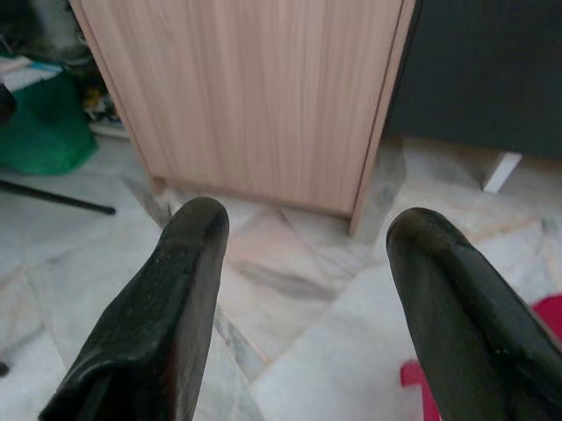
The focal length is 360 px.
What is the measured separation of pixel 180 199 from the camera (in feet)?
3.294

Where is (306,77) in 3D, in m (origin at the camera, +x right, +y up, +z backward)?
(0.039, 0.229, -0.621)

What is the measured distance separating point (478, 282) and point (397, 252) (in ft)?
0.116

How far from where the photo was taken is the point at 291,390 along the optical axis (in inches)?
27.38

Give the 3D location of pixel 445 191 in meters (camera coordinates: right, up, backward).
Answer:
(0.468, 0.050, -1.028)

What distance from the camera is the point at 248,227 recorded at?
944mm

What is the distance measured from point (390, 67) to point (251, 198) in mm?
502

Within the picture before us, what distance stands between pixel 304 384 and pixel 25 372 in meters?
0.562

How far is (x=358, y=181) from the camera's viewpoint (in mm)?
780

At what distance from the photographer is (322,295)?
32.54 inches

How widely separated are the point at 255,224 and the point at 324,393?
439 millimetres

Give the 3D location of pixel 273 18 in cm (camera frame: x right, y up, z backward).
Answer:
(-1.5, 29.7, -55.6)

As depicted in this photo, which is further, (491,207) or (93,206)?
(491,207)

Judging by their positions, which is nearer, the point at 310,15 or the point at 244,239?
the point at 310,15

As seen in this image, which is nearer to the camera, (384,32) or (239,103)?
(384,32)

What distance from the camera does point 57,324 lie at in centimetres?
78.2

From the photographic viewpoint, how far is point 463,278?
0.069 m

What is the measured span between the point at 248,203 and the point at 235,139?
10.18 inches

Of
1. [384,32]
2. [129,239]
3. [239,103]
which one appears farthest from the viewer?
[129,239]

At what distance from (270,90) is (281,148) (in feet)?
0.453

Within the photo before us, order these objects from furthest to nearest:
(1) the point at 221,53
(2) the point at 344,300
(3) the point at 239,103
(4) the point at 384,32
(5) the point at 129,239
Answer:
1. (5) the point at 129,239
2. (2) the point at 344,300
3. (3) the point at 239,103
4. (1) the point at 221,53
5. (4) the point at 384,32

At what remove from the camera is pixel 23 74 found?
0.954 metres

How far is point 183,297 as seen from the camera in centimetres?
6.1
